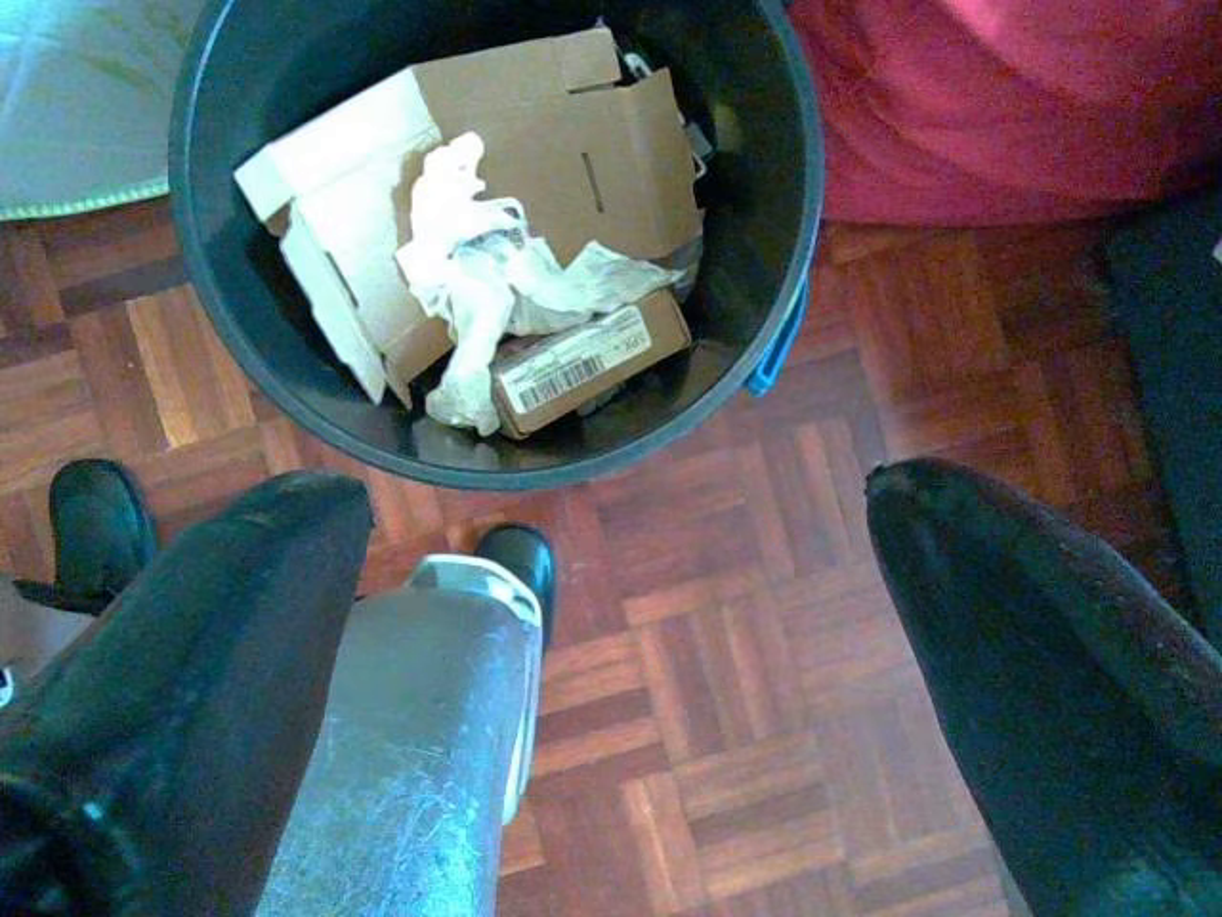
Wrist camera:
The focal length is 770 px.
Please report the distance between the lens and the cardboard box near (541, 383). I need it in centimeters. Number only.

46.2

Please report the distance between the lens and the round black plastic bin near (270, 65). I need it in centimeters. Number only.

38.9

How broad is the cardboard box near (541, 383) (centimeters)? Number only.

4.0

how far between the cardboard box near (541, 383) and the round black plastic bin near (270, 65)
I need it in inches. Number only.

8.5

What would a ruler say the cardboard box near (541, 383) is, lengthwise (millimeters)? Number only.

127

